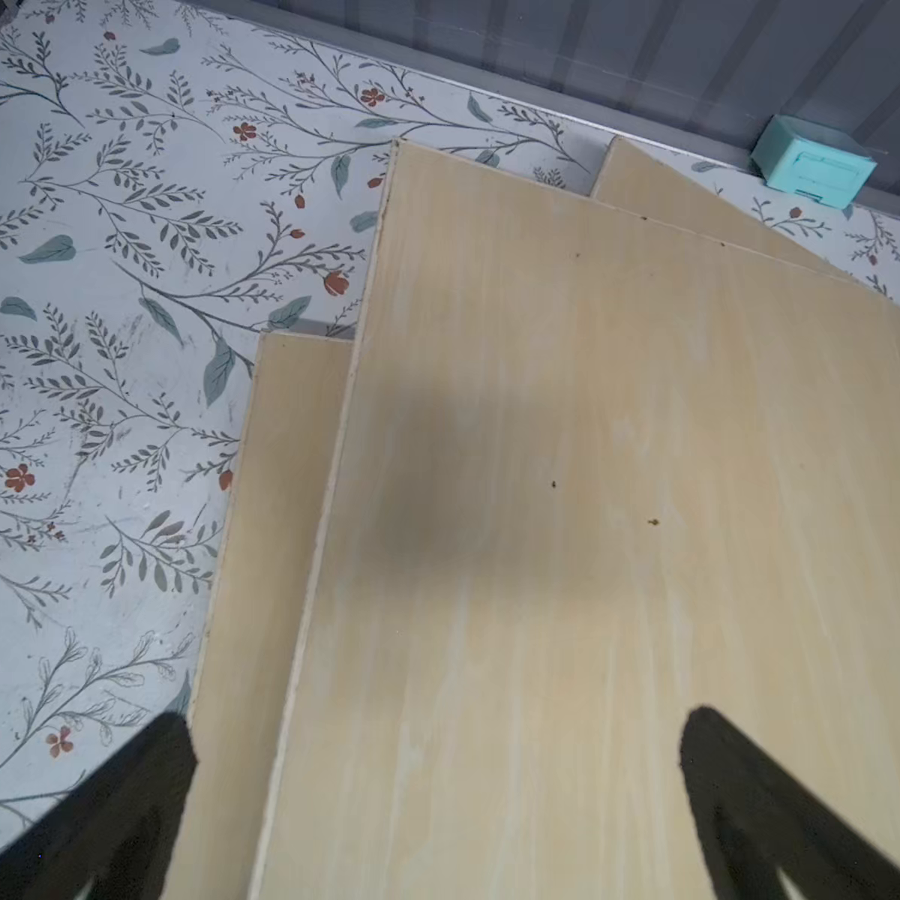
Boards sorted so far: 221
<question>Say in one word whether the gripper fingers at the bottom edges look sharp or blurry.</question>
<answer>Blurry</answer>
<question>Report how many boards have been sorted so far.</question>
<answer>So far, 221 boards have been sorted.</answer>
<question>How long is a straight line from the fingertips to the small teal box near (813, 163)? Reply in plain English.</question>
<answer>Straight-line range from the fingertips to the small teal box near (813, 163): 42.6 cm.</answer>
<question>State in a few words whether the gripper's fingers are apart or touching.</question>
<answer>Spread apart</answer>
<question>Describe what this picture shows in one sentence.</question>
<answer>Flat pale wooden boards lie overlapping on a white surface with a leafy floral pattern, with a small teal box near a grey ridged wall and two dark gripper fingers at the lower edges.</answer>
